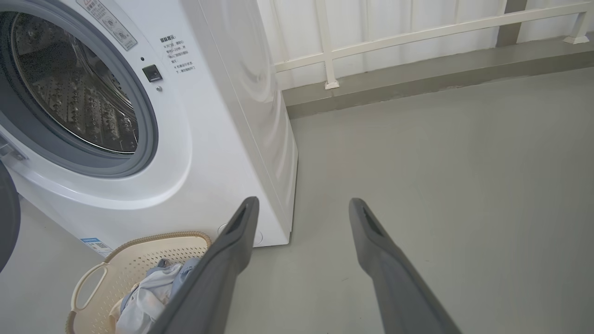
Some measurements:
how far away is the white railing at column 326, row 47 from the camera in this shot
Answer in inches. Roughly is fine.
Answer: The depth is 40 in.
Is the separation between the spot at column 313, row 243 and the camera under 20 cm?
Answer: No.
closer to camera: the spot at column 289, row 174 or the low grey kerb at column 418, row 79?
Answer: The spot at column 289, row 174 sits closer.
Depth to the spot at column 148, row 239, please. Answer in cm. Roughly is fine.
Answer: I'd say 53 cm.
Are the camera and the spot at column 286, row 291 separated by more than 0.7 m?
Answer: No.
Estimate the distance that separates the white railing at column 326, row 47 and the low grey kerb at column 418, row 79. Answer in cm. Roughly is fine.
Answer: About 42 cm.
